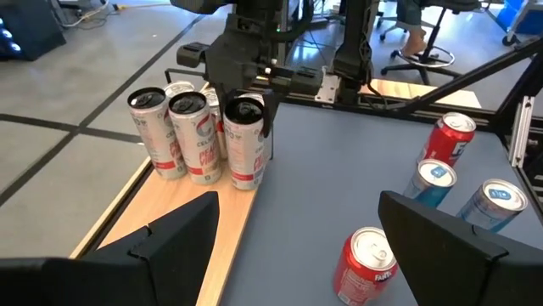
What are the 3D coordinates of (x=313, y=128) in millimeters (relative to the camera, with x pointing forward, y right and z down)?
(675, 97, -66)

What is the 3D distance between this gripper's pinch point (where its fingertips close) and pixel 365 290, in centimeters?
29.4

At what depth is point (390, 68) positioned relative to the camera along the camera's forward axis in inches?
104.47

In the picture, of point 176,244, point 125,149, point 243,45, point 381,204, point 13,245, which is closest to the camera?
point 176,244

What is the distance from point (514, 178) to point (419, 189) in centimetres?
34.0

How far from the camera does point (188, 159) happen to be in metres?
0.445

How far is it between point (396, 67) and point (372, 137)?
235.2 cm

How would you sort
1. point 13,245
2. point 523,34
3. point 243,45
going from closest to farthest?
point 243,45 → point 13,245 → point 523,34

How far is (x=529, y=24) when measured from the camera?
304.0 centimetres

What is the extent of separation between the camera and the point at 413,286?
86 millimetres

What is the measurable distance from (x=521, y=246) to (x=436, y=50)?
11.708ft

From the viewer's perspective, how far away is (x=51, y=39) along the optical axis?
2888 millimetres

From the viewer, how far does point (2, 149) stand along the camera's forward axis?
1774mm

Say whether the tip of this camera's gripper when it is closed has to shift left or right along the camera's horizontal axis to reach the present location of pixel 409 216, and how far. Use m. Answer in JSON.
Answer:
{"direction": "right", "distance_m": 0.032}

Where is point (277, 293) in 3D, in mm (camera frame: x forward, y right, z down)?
(400, 4, 201)

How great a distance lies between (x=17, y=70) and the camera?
8.190 feet

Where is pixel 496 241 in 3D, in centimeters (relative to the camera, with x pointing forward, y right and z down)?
(6.4, 5.3, 2.0)

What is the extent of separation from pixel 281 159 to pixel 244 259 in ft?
0.770

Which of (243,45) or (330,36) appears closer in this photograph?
(243,45)

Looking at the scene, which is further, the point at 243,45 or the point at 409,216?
the point at 243,45

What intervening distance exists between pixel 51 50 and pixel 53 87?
84.9cm

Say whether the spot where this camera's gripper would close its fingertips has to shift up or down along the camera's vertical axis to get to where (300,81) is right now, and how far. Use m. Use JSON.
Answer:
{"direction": "up", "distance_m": 0.106}

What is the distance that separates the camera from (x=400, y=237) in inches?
3.59

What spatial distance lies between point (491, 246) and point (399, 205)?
3.1 cm

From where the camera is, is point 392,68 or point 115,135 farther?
point 392,68

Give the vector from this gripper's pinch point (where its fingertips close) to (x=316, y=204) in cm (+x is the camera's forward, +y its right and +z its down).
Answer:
(40.5, 7.0, 7.2)

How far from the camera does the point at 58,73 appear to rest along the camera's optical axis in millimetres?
2490
